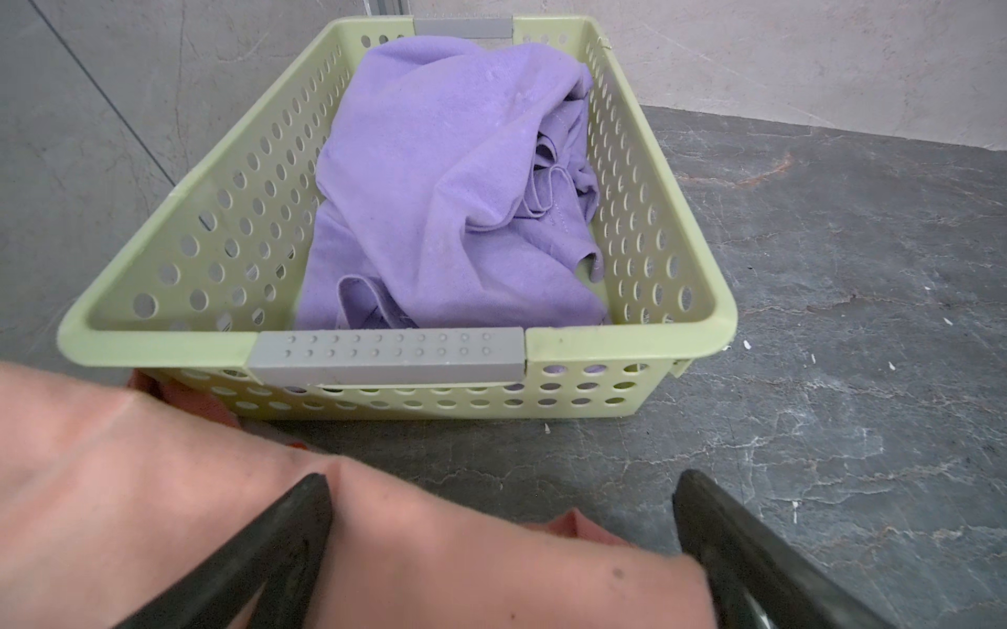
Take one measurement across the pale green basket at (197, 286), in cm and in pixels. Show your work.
Actual size ≈ 21.3 cm
Edge pixels: (150, 218), (693, 216)
Size in pixels = √((693 − 150)² + (218 − 216)²) = 543 px
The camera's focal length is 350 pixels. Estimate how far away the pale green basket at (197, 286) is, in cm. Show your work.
Depth = focal length × actual size / size in pixels = 350 × 21.3 / 543 = 13.7 cm
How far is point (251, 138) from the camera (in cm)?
18.2
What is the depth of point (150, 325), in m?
0.129
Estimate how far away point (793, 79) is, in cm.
34.8
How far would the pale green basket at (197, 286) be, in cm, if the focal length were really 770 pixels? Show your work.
Depth = focal length × actual size / size in pixels = 770 × 21.3 / 543 = 30.2 cm
